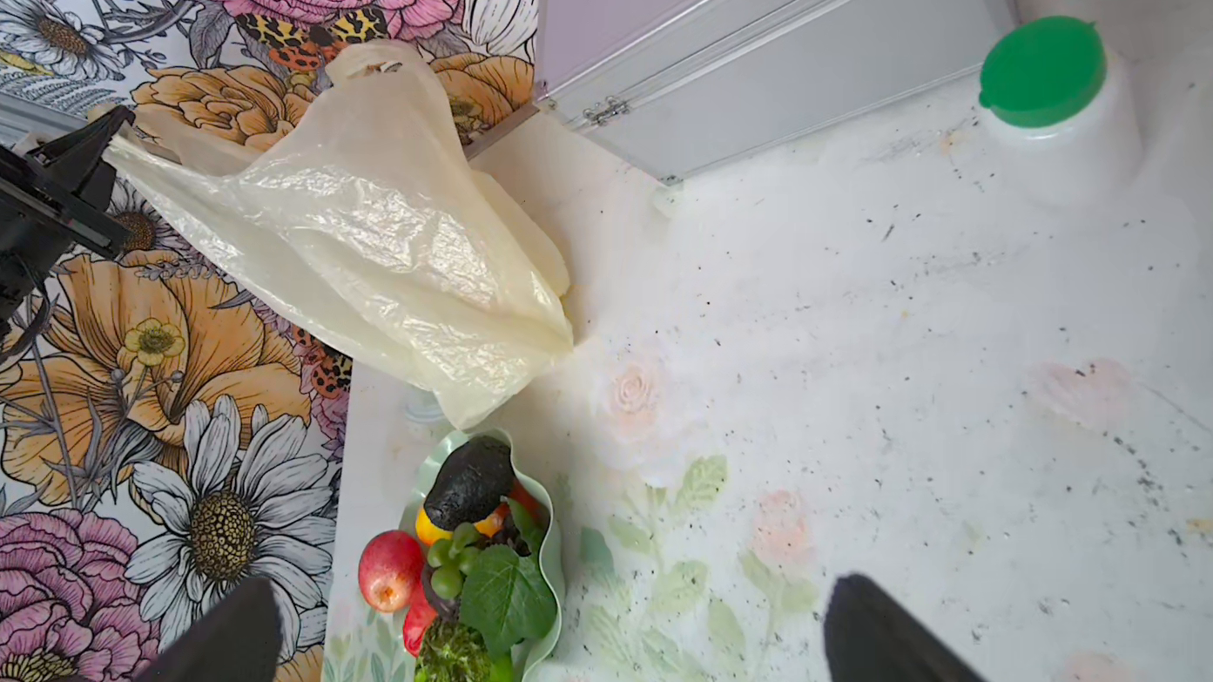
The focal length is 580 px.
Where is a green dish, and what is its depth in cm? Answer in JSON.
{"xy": [530, 651], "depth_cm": 43.6}
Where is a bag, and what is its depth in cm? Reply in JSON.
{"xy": [380, 240], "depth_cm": 46.6}
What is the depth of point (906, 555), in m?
0.326
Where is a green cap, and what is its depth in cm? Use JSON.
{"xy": [1047, 63], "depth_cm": 23.9}
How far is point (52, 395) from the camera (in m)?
0.690
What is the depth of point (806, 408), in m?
0.383
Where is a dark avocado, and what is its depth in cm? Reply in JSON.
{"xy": [473, 480], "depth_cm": 47.2}
